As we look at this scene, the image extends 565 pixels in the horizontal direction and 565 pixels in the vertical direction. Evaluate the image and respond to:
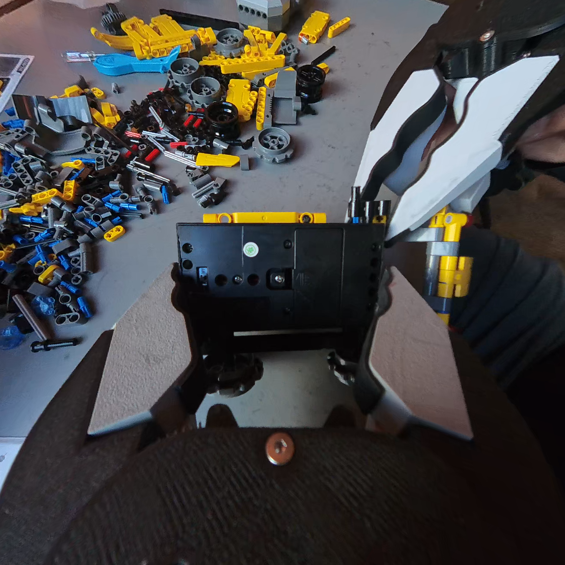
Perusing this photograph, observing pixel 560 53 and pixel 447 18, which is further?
pixel 447 18

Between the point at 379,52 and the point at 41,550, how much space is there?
45.3cm

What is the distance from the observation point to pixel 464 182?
4.64 inches

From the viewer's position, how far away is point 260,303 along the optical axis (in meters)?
0.12

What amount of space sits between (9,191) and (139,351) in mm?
233

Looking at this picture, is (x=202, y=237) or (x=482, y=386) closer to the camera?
(x=482, y=386)

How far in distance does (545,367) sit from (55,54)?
25.04 inches

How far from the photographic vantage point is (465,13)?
0.436ft

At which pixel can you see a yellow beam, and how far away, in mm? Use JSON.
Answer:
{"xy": [264, 217], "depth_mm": 130}

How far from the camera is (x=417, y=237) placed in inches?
5.48

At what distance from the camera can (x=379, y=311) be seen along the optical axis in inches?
3.88

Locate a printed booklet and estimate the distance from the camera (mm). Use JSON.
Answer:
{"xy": [12, 76], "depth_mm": 255}

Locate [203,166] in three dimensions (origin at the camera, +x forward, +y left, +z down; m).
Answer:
(0.219, 0.073, -0.107)

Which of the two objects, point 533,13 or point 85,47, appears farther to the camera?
point 85,47

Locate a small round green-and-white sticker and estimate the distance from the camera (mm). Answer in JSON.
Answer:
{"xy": [251, 249], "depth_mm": 119}

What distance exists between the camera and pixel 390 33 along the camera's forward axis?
31.5cm

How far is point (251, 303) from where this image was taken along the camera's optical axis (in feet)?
0.41

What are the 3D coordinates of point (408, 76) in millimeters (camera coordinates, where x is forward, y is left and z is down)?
(148, -79, -129)

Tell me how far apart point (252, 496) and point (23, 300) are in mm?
214

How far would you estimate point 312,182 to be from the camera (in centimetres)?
22.2

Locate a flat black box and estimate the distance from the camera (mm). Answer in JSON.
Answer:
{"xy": [279, 269], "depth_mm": 122}
